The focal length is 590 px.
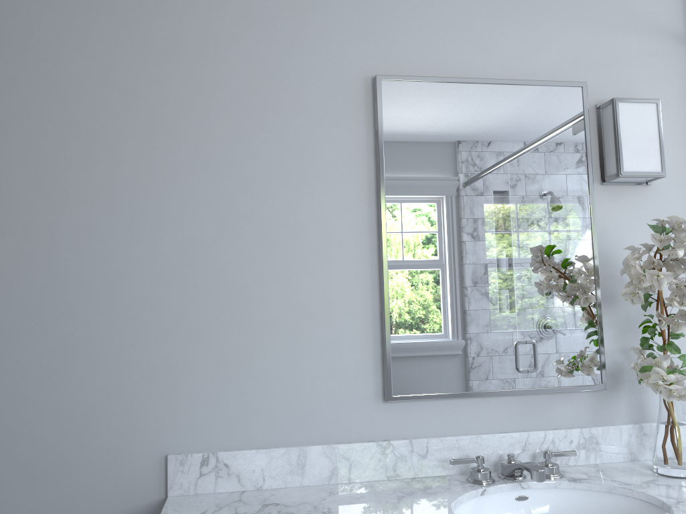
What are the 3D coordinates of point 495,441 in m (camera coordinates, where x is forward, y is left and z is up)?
(1.76, -0.45, -0.55)

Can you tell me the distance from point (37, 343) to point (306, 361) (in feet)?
2.40

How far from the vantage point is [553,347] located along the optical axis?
71.3 inches

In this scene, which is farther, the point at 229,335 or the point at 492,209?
the point at 492,209

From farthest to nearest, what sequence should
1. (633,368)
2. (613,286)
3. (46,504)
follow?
(613,286), (633,368), (46,504)

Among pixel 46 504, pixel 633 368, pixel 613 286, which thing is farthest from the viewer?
pixel 613 286

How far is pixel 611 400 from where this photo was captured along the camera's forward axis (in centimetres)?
186

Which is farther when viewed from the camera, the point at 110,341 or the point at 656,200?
the point at 656,200

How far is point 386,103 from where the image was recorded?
1.80 meters

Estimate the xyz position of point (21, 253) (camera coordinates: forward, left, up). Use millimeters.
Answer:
(1624, 878, 8)

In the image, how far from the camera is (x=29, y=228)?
163 centimetres

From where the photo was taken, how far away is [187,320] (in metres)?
1.68

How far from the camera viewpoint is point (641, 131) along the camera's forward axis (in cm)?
186

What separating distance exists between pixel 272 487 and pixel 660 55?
186 cm

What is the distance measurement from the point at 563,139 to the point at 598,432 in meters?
0.91

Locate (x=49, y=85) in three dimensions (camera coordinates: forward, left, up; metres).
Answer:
(1.68, 0.83, 0.48)

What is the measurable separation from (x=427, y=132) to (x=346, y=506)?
1.09m

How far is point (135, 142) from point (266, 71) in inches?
17.2

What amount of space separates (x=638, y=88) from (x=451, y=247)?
0.86 metres

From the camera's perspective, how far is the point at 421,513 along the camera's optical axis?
4.66 feet

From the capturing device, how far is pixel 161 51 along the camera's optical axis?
1.73 metres

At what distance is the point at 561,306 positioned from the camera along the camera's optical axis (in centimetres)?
183

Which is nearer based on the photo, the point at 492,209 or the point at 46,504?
the point at 46,504
